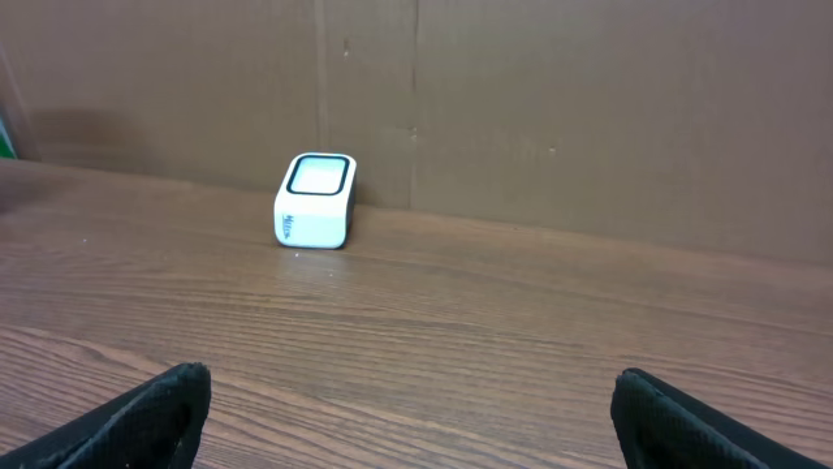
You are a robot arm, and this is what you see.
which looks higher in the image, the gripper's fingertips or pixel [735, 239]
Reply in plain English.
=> Pixel [735, 239] is higher in the image.
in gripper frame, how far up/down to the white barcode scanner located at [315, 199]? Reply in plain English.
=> For the arm to point straight at the white barcode scanner located at [315, 199], its up/down shift in the gripper's own frame is 10.8 cm down.
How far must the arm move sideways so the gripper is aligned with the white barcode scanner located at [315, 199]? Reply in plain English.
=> Seen from the wrist camera, the white barcode scanner located at [315, 199] is offset from the fingertips by 12.2 cm to the left.
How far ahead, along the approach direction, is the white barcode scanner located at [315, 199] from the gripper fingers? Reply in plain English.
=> Along the tool axis, the white barcode scanner located at [315, 199] sits beyond the tool tip by 41.8 cm.
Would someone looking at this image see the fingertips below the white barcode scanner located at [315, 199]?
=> Yes.
